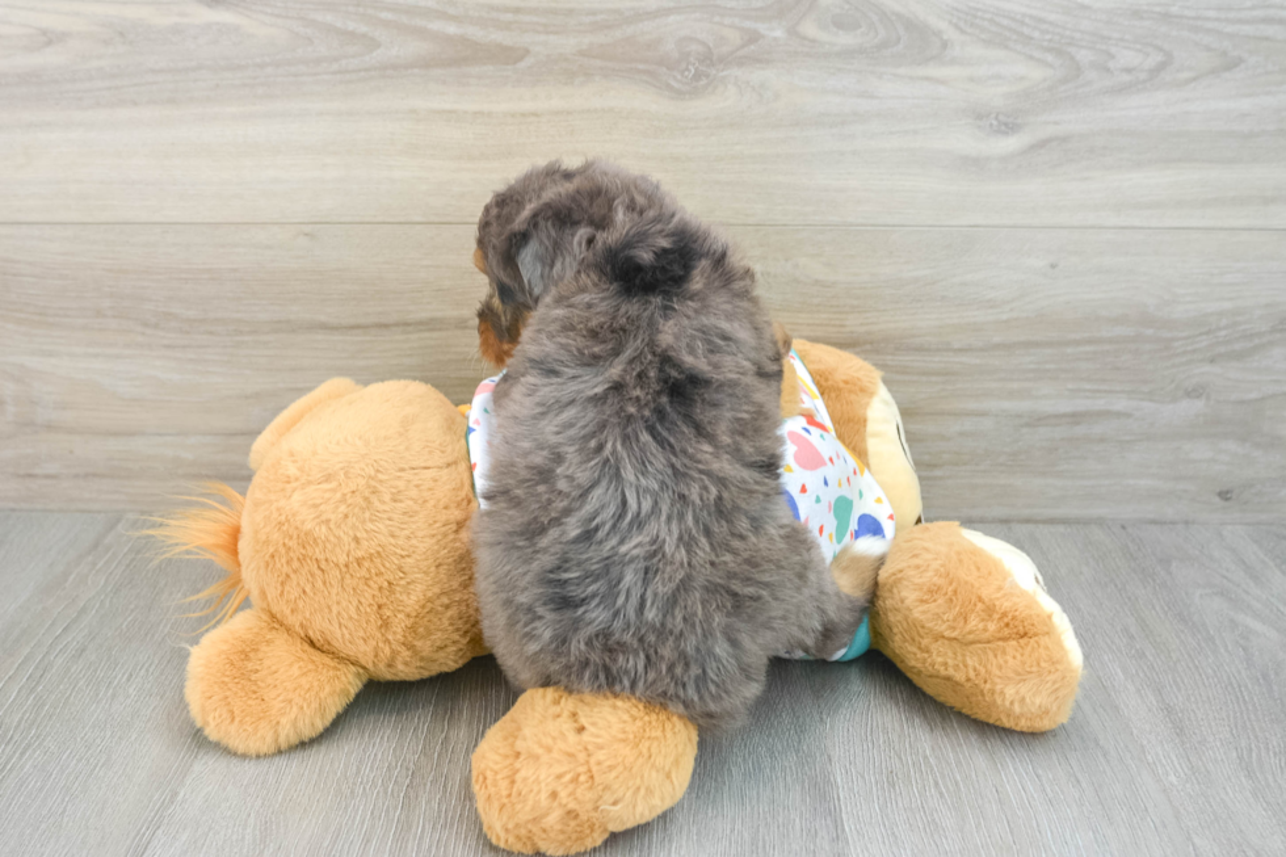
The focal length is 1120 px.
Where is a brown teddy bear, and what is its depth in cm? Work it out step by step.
Location: (415, 604)
Endpoints: (152, 532), (1071, 637)
Size in the image = sqrt((1071 - 152)^2 + (637 - 532)^2) = 925 px
Actual size ≈ 46.1 cm
Distance from the camera = focal length * actual size / size in the image = 1120 * 46.1 / 925 = 55.8 cm
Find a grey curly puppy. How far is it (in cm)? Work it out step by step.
Location: (635, 457)
Endpoints: (576, 169), (698, 725)
Size in the image = sqrt((698 - 576)^2 + (725 - 169)^2) = 569 px
Actual size ≈ 25.1 cm
Distance from the camera = focal length * actual size / size in the image = 1120 * 25.1 / 569 = 49.4 cm
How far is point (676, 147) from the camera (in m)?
0.655
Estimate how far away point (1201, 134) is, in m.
0.654
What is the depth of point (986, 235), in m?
0.675
